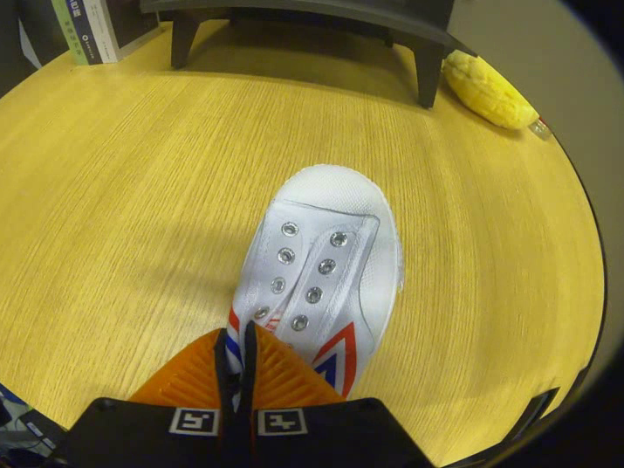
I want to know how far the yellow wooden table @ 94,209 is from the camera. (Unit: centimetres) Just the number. 17.5
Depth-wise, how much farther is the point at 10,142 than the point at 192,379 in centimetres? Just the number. 9.7
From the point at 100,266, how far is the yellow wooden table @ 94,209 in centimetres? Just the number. 5.7
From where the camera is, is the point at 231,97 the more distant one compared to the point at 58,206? yes
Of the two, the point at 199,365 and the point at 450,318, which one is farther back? point at 450,318
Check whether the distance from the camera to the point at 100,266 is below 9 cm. no
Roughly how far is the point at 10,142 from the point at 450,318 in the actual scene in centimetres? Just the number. 51.6
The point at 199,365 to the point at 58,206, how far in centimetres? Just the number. 20.0
